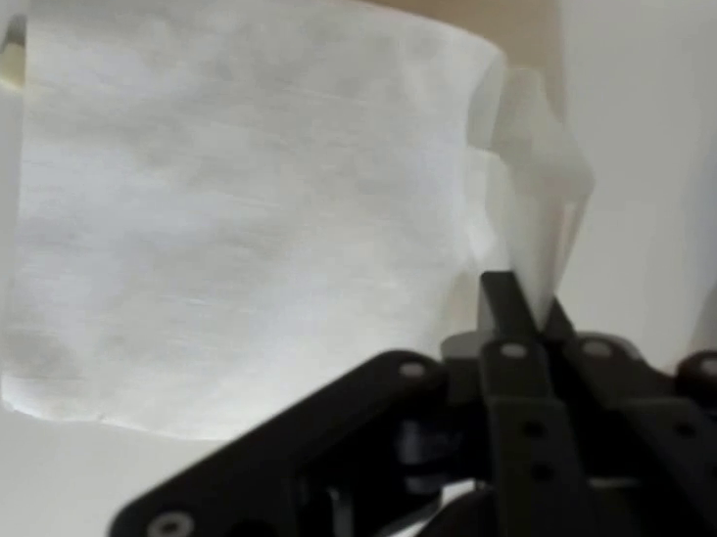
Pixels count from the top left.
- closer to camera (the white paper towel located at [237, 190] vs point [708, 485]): point [708, 485]
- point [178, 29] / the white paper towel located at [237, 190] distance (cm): 4
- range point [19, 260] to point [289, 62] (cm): 9
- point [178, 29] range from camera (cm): 17
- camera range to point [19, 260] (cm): 19
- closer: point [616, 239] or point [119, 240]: point [119, 240]
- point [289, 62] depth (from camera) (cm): 18
